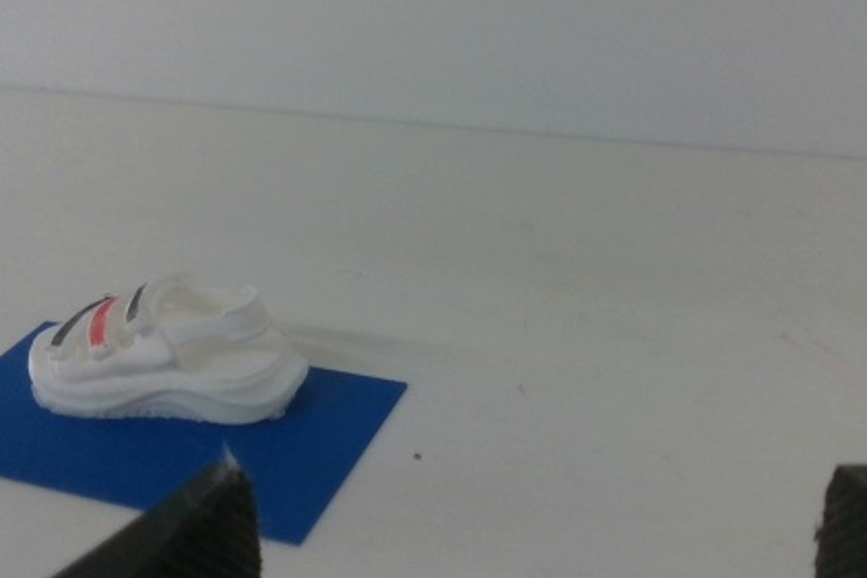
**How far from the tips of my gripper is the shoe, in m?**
0.29

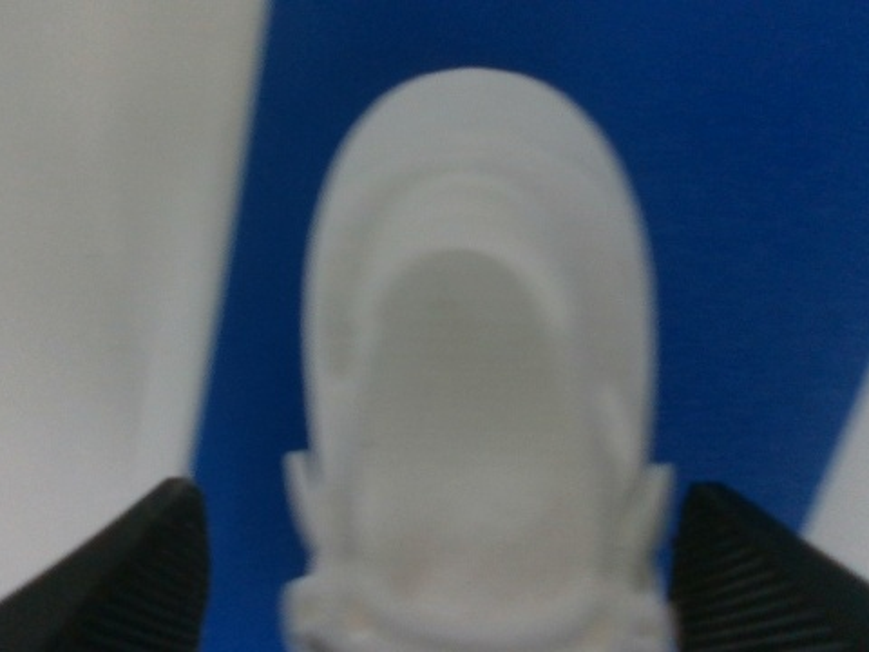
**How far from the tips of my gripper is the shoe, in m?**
0.03

